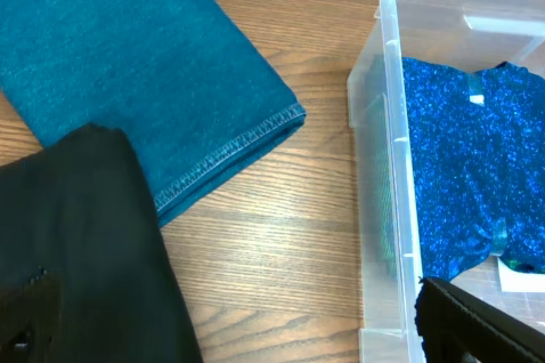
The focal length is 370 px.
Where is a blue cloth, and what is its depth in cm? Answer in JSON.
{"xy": [105, 41], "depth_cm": 35.8}
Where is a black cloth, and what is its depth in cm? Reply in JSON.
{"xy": [67, 199], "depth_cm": 29.0}
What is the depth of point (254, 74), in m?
0.354
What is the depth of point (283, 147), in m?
0.397
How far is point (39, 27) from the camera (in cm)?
35.3
